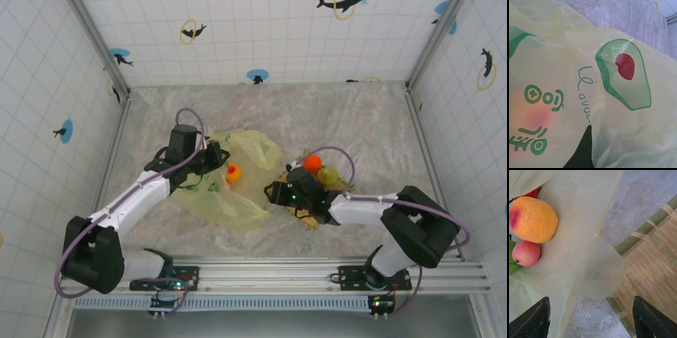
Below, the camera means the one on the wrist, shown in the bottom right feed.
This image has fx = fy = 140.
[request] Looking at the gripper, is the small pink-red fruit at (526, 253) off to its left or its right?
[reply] left
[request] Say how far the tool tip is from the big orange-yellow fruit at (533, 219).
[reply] around 132 millimetres
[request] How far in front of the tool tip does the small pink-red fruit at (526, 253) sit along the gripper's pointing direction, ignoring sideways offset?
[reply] around 110 millimetres
